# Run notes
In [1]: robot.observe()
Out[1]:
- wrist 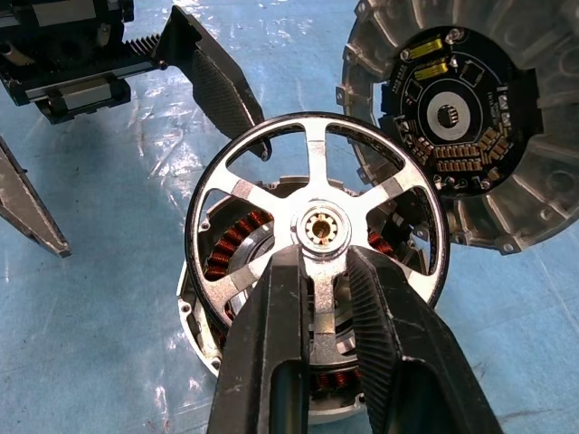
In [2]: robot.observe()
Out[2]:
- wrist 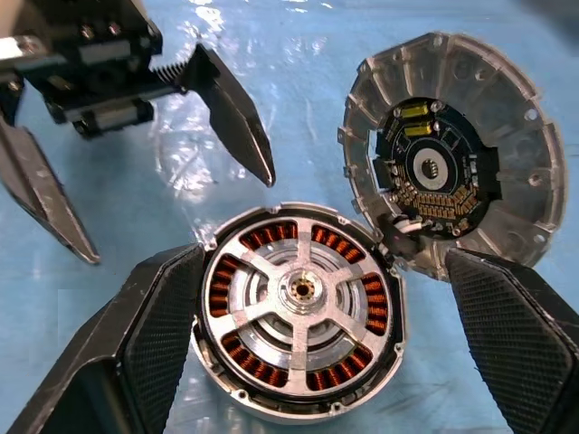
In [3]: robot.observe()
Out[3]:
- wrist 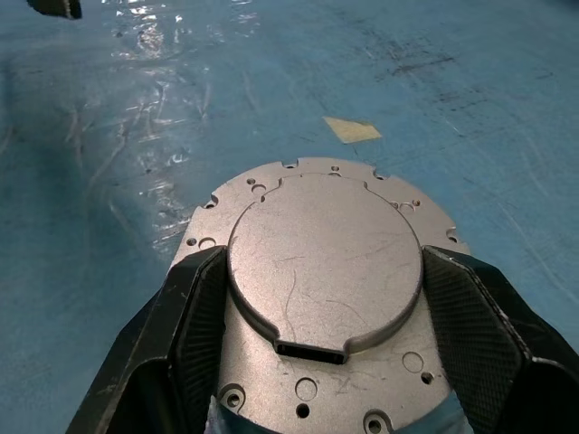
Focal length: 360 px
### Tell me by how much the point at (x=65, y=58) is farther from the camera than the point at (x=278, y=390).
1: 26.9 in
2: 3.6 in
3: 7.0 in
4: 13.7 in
3

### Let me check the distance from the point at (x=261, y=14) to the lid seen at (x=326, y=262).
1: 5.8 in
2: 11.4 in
2

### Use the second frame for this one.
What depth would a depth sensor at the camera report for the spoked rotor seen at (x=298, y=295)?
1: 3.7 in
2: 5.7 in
2

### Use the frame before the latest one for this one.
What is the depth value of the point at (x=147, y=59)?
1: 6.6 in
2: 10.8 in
1

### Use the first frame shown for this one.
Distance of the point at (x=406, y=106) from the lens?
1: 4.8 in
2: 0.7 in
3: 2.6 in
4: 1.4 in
1

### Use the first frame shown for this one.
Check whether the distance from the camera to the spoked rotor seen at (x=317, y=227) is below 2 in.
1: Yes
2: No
2

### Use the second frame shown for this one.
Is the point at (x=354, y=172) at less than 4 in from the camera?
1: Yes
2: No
2

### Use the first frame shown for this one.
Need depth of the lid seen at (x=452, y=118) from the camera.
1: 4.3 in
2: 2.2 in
1

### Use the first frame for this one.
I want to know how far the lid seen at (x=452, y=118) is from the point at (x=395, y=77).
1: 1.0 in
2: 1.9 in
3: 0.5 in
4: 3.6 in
1

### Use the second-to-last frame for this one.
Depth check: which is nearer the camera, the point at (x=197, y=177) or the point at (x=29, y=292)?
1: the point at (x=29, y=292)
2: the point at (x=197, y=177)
1

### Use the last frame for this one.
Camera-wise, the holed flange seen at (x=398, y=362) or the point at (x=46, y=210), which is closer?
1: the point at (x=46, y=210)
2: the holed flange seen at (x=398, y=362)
2

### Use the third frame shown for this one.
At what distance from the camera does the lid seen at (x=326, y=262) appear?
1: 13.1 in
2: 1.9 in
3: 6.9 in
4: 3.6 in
4

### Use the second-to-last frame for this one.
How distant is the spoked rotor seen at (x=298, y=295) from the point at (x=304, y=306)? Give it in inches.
0.2 in

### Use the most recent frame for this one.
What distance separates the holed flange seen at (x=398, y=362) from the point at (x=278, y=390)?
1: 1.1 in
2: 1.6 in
1

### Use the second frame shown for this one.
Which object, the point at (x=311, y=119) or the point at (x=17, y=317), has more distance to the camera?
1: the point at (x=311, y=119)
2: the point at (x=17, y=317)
1

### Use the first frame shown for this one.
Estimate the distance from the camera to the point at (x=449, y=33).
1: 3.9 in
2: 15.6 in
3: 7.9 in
1

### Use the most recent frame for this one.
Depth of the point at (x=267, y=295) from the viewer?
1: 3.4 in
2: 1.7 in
1

